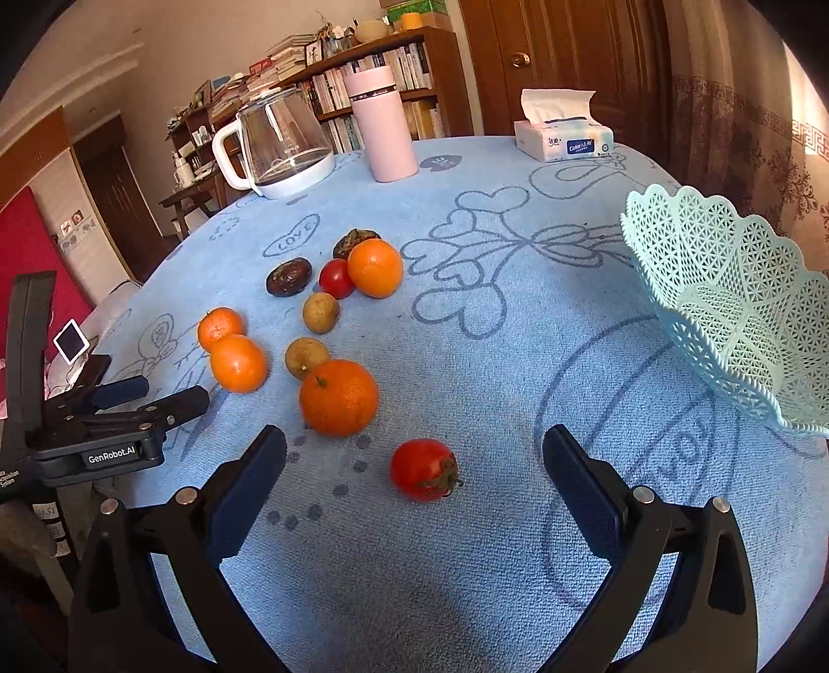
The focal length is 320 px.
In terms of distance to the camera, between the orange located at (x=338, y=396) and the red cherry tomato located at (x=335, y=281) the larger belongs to the red cherry tomato.
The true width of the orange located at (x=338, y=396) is 0.038m.
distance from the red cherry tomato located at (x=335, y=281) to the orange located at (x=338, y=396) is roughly 0.108m
